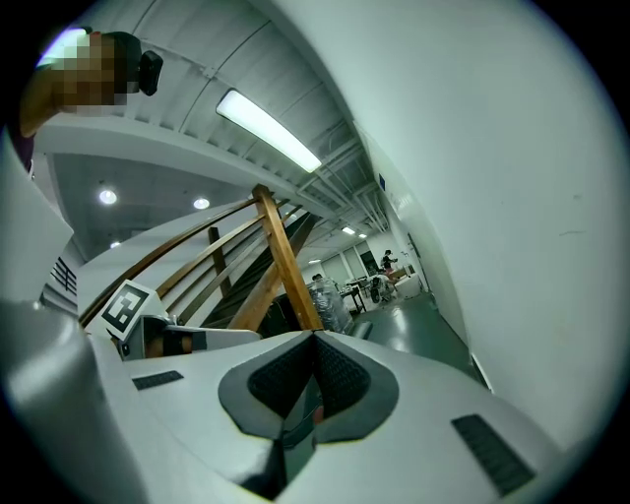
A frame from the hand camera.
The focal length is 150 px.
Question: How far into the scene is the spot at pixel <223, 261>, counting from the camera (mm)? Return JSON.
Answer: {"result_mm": 2335}

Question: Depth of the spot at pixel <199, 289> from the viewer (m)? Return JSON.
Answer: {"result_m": 1.872}

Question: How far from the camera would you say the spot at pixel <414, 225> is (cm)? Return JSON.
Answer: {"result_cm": 121.4}

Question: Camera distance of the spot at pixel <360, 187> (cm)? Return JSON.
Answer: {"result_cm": 274.7}

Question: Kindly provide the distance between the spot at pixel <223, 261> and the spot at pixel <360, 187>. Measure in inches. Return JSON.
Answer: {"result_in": 114.8}

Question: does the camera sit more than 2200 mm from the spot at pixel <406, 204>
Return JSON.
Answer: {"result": false}

